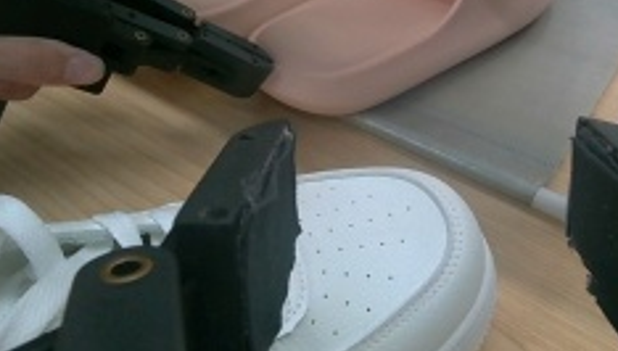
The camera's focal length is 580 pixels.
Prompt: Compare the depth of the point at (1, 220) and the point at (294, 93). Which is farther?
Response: the point at (294, 93)

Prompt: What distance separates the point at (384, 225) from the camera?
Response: 19.6 centimetres

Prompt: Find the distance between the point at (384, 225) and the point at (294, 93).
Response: 12.7 centimetres

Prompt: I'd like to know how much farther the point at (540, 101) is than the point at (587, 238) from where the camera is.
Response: 22.7 centimetres

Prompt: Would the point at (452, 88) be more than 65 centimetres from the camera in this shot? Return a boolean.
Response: false

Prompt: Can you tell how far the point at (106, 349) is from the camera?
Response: 6.1 centimetres

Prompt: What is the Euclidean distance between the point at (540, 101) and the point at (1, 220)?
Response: 27.1 centimetres

